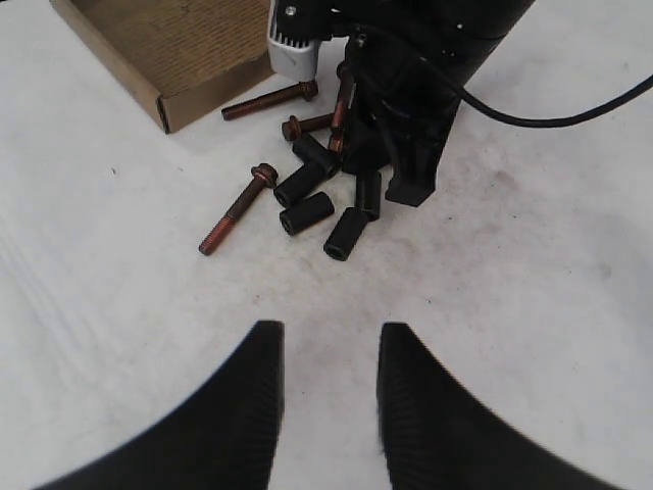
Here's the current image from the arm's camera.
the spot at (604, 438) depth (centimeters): 30.8
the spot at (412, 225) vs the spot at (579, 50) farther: spot at (579, 50)
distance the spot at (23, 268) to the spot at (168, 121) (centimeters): 12.8
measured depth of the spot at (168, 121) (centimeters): 34.4
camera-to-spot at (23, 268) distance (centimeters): 30.6
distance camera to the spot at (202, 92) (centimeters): 34.5
